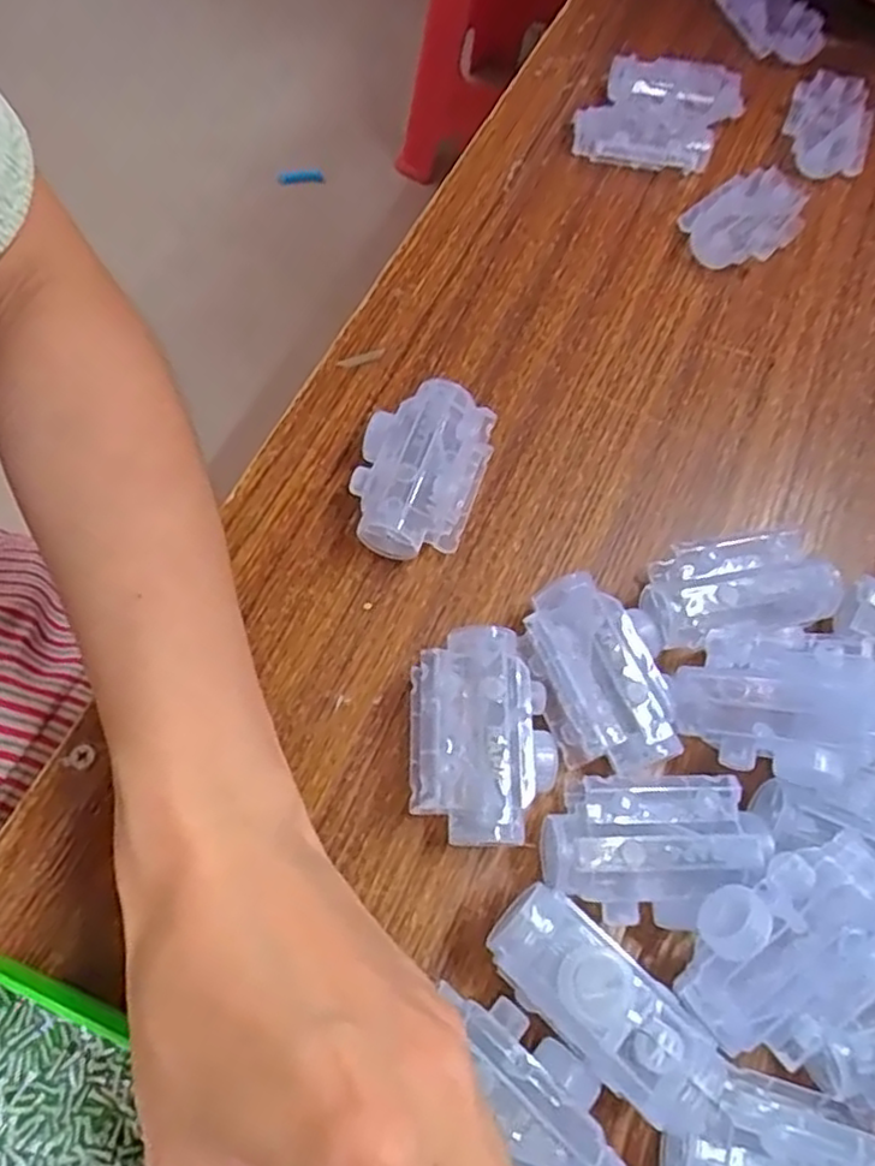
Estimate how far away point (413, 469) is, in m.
0.282
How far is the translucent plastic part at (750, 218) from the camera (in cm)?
38.8
